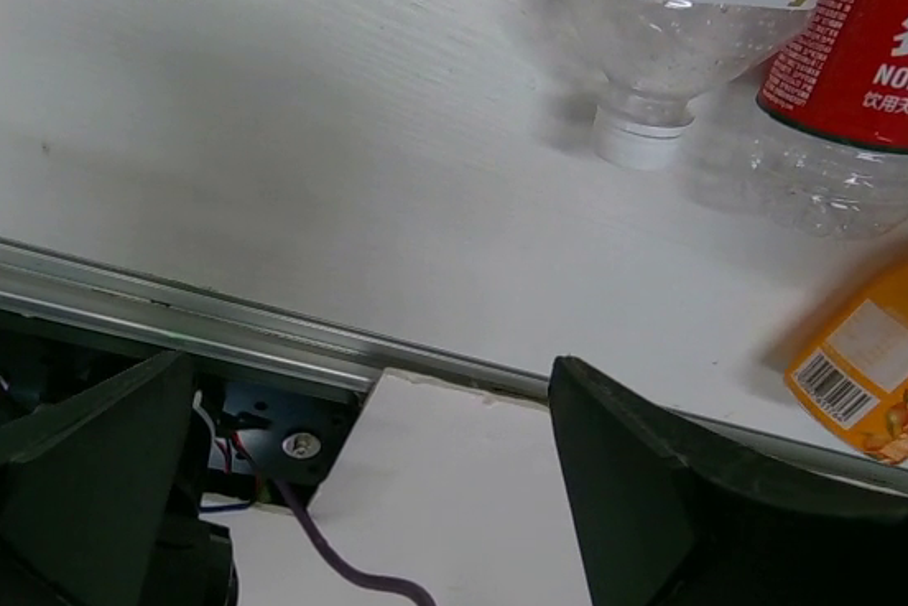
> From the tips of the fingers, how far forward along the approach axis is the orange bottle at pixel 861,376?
About 0.081 m, forward only.
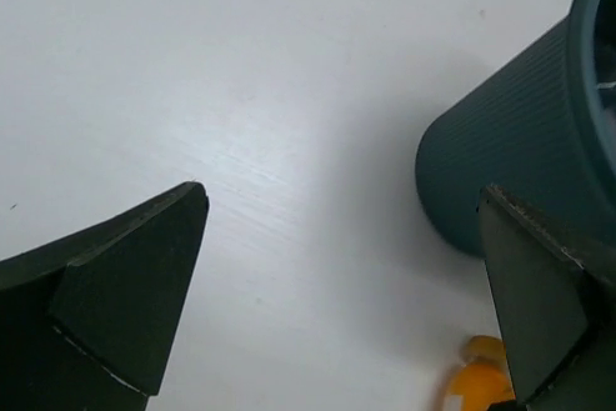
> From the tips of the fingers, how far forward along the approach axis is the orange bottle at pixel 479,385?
About 0.019 m, forward only.
